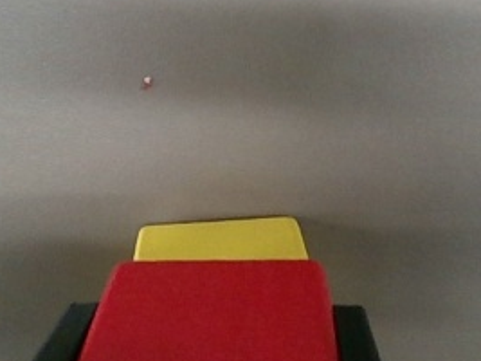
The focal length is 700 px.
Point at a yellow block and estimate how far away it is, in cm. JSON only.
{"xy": [218, 239], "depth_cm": 21.1}
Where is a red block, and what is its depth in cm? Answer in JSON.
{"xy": [200, 351], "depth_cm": 13.7}
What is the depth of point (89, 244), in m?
0.218
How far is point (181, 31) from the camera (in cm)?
20.4
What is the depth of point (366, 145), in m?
0.218
